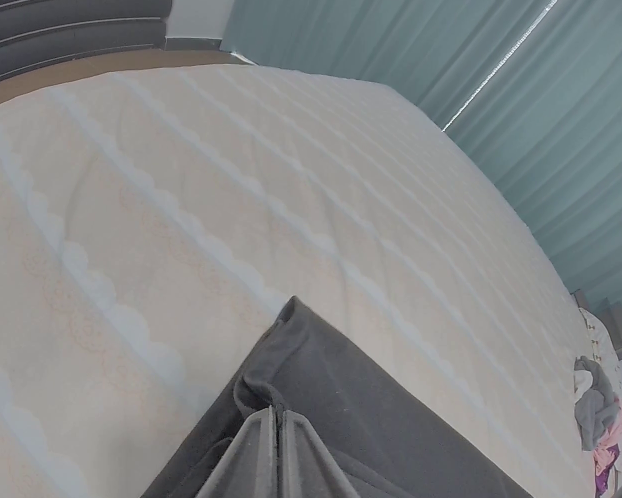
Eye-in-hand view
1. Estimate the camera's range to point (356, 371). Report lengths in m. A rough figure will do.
0.16 metres
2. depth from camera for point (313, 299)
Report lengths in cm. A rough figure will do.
19 centimetres
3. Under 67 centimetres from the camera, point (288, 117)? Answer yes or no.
yes
